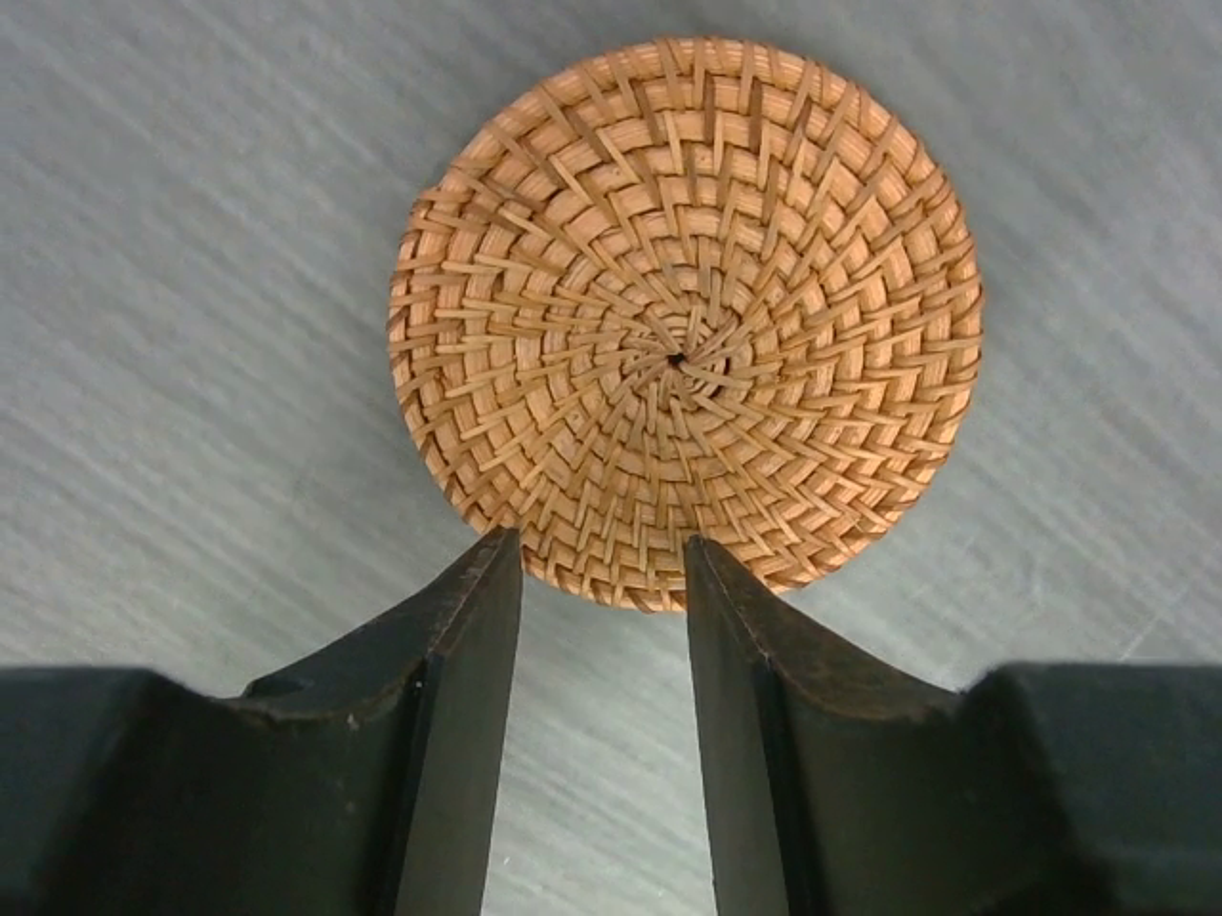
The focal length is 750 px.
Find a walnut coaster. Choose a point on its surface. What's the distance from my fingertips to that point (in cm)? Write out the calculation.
Where the fingertips would meet: at (600, 546), depth ≈ 14.9 cm
Walnut coaster: at (684, 291), depth ≈ 13.1 cm
Forward = object depth − fingertip depth = 13.1 − 14.9 = -1.8 cm
Right of the fingertips ≈ 1.5 cm
Down from the fingertips ≈ -4.7 cm
Total distance = √(forward² + right² + down²) = √((-1.8)² + 1.5² + (-4.7)²) = 5.3 cm
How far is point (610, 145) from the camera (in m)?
0.119
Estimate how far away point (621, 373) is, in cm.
13.8
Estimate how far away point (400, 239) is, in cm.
13.5
